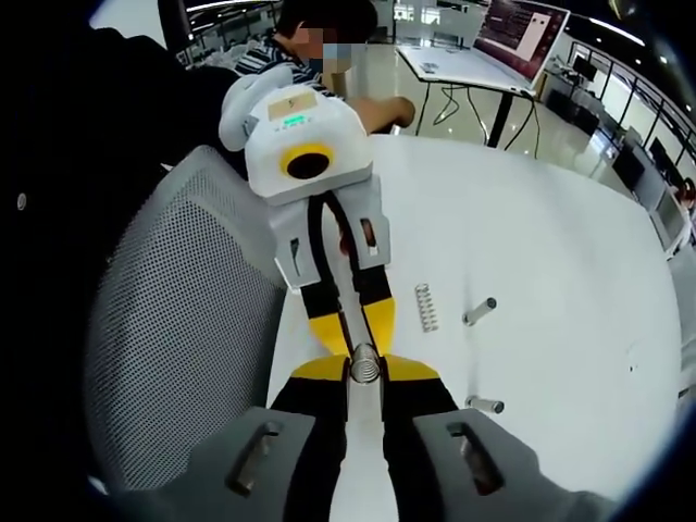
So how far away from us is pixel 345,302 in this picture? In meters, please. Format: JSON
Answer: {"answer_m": 0.25}
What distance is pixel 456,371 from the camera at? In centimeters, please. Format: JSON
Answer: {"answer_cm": 20}
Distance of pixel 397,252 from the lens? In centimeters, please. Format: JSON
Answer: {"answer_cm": 28}
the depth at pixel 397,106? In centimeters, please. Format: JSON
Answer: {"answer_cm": 46}
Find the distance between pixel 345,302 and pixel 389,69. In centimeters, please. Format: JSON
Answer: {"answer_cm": 311}
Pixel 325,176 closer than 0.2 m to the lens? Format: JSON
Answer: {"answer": true}
